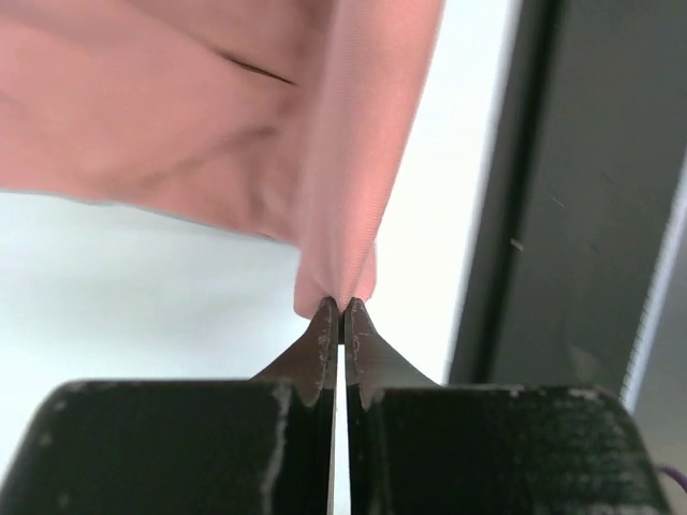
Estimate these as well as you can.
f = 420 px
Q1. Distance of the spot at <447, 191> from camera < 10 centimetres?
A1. no

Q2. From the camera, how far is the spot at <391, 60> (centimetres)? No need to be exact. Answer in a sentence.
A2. The spot at <391, 60> sits about 12 centimetres away.

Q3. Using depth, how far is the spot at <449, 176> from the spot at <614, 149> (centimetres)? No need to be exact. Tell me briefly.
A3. Approximately 13 centimetres.

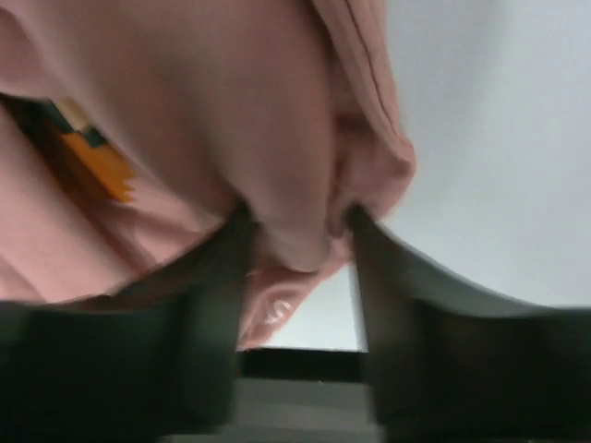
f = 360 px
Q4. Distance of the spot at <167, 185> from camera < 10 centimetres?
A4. no

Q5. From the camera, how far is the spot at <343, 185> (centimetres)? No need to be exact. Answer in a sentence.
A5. The spot at <343, 185> sits about 13 centimetres away.

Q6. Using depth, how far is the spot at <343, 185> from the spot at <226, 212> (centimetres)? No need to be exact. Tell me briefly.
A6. Approximately 4 centimetres.

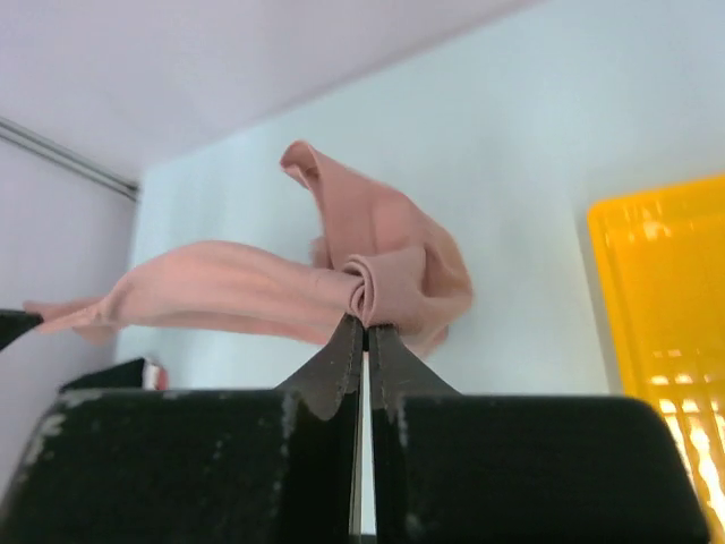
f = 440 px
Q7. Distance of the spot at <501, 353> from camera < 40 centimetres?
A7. no

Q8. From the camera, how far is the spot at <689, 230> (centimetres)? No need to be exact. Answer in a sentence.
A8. The spot at <689, 230> sits about 46 centimetres away.

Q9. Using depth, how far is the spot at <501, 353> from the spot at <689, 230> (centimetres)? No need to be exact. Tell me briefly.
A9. Approximately 24 centimetres.

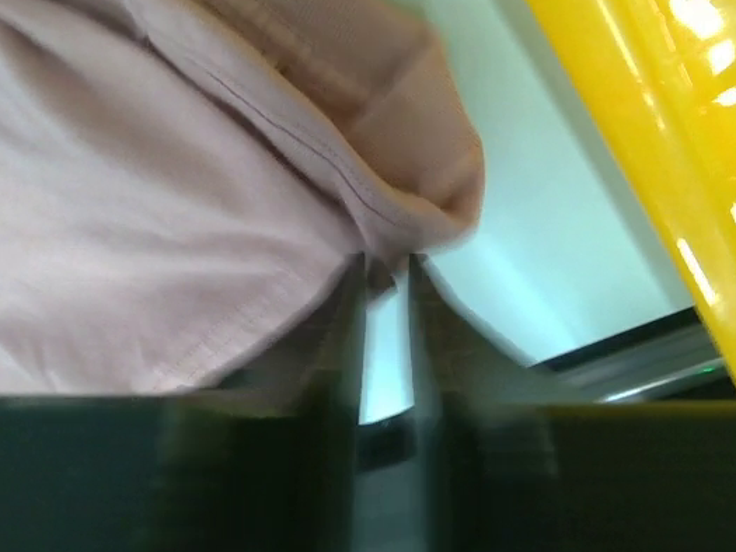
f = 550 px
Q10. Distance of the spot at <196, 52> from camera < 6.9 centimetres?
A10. no

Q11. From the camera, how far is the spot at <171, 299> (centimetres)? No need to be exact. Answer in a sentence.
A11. The spot at <171, 299> sits about 22 centimetres away.

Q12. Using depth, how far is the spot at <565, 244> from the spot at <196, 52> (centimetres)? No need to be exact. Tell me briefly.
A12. Approximately 13 centimetres.

